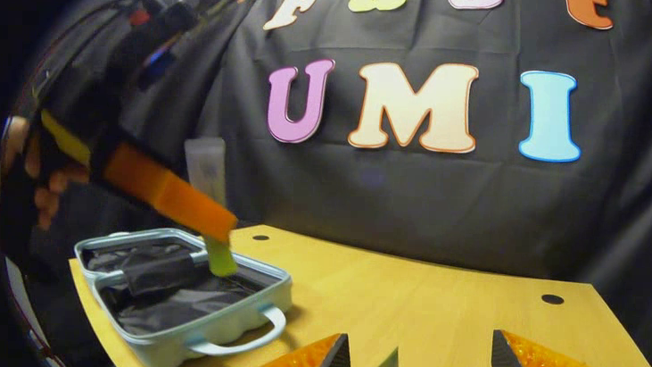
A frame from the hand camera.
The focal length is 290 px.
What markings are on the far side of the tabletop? Dark round spots
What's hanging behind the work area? A dark cloth backdrop decorated with colourful letters hangs behind it.
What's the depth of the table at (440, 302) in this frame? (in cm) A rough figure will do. 48 cm
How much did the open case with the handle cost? The photo doesn't show what the case cost, so I can't tell.
